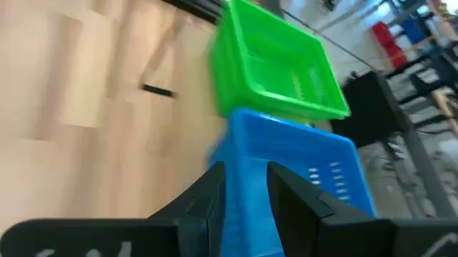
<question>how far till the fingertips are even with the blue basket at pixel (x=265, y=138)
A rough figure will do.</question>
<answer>9 centimeters</answer>
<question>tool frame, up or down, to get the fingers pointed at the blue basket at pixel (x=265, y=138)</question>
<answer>down</answer>
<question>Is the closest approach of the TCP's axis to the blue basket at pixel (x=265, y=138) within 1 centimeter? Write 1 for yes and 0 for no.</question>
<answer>0</answer>
